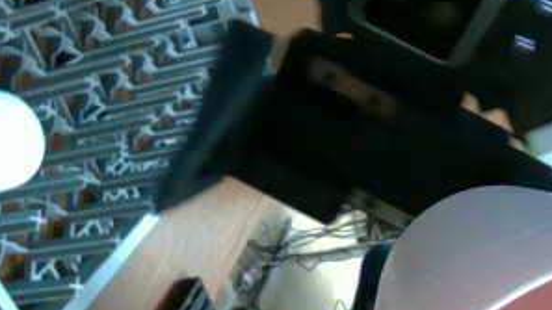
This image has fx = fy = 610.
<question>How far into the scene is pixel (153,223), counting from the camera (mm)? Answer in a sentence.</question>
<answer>Pixel (153,223) has a depth from the camera of 606 millimetres.</answer>
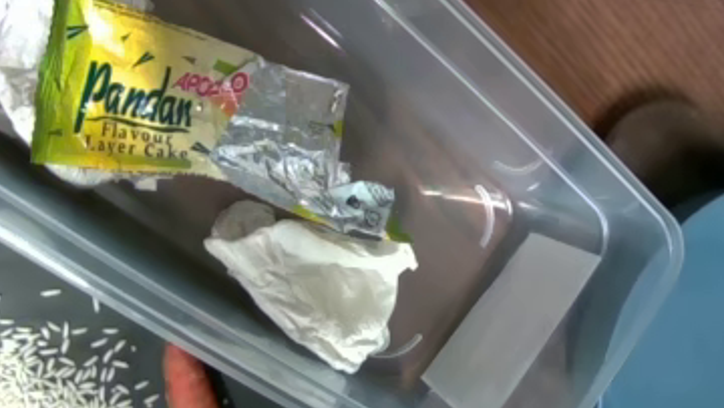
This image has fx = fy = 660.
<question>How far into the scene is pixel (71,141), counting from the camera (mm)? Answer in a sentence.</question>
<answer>Pixel (71,141) has a depth from the camera of 214 millimetres.</answer>
